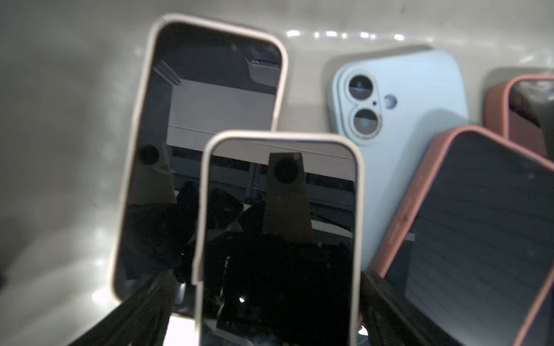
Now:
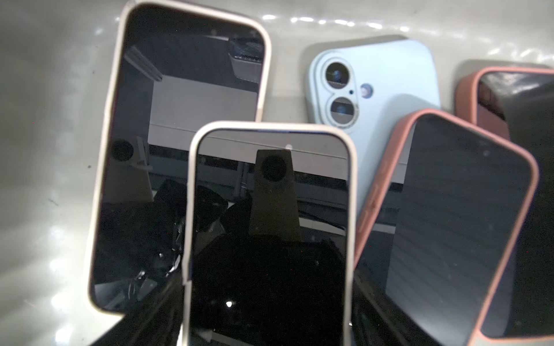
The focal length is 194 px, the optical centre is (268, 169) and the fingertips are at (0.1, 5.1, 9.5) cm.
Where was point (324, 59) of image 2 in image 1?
[348, 71]
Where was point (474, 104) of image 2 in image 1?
[505, 113]
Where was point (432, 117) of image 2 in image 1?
[472, 134]
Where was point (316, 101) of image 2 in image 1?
[339, 112]
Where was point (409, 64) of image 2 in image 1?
[435, 75]
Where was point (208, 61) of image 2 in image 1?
[225, 67]
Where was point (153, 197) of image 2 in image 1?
[176, 199]
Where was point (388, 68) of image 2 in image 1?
[413, 80]
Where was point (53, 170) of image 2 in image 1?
[96, 177]
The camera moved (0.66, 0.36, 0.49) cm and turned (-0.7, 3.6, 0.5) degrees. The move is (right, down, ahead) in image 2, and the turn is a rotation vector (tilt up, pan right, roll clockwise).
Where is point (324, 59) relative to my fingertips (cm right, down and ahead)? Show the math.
Same point in image 1: (348, 71)
Lens distortion: small
Without the rotation = (348, 71) rotated by (0.7, -3.6, -0.5) degrees = (334, 70)
Disparity in y = 70 - 59 = 11 px
Pixels from centre = 70 - 169 = -99 px
Depth = (focal length × move down - pixels from centre × move ahead) / disparity = (194 × 0.36 - (-99) × 0.49) / 11 = (69.84 - (-48.51)) / 11 = 118.35 / 11 = 10.8 cm
Right of the camera ≈ 3.1 cm
Down from the camera ≈ -5.8 cm
From the fingertips = (right, down, depth) - fingertips = (3.1, -5.8, 10.8) - (0.1, 5.1, 9.5) = (3.0, -10.9, 1.3) cm
If I closed now, would that point be between the fingertips? no
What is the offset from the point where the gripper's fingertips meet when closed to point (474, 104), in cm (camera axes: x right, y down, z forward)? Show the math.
Same point in image 1: (505, 113)
Lens distortion: small
Without the rotation = (505, 113) rotated by (0.7, -3.6, -0.5) degrees = (477, 113)
Disparity in y = 113 - 104 = 9 px, too small to triangulate
Estimated depth ≈ 11.2 cm
Right of the camera ≈ 11.9 cm
Down from the camera ≈ -3.5 cm
From the fingertips = (right, down, depth) - fingertips = (11.9, -3.5, 11.2) - (0.1, 5.1, 9.5) = (11.8, -8.6, 1.7) cm
If I closed now, would that point be between the fingertips? no
